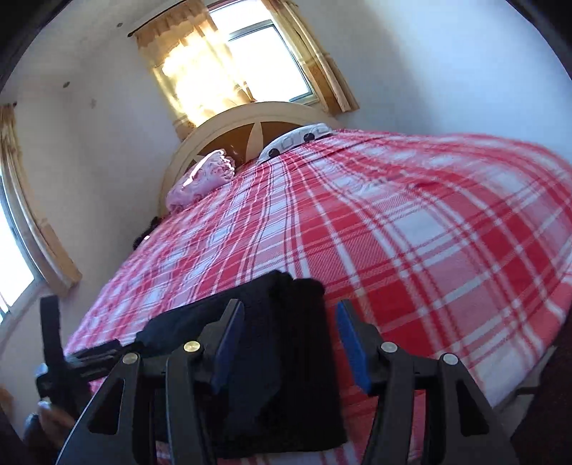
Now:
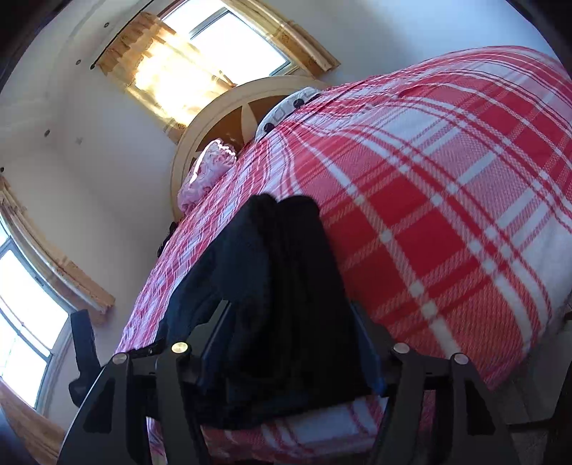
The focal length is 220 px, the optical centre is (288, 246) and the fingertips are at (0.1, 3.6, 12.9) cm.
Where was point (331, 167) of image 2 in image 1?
[339, 247]
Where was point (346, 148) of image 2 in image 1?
[357, 231]
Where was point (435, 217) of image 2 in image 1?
[418, 325]
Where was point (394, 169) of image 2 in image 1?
[396, 272]
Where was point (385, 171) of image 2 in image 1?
[387, 271]
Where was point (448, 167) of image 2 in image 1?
[440, 284]
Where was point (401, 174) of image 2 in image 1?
[400, 278]
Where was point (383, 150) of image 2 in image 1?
[390, 249]
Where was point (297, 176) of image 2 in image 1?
[304, 240]
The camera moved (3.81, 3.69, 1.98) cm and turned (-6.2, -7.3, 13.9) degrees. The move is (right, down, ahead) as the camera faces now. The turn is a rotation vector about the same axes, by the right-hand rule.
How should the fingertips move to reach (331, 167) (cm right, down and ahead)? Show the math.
Same point in image 1: (339, 247)
Lens distortion: too large to triangulate
Depth by eye ~ 20.4 cm
Right of the camera ~ 4.2 cm
Down from the camera ~ -7.7 cm
From the fingertips = (right, down, depth) - fingertips = (4.2, -7.7, 20.4) - (0.1, 3.6, 12.9) = (4.1, -11.3, 7.5) cm
Between the fingers? no
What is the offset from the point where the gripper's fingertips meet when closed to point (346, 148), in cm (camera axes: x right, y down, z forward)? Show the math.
Same point in image 1: (357, 231)
Lens distortion: too large to triangulate
Depth by eye ~ 20.6 cm
Right of the camera ~ 6.1 cm
Down from the camera ~ -10.1 cm
From the fingertips = (right, down, depth) - fingertips = (6.1, -10.1, 20.6) - (0.1, 3.6, 12.9) = (6.0, -13.7, 7.7) cm
Between the fingers? no
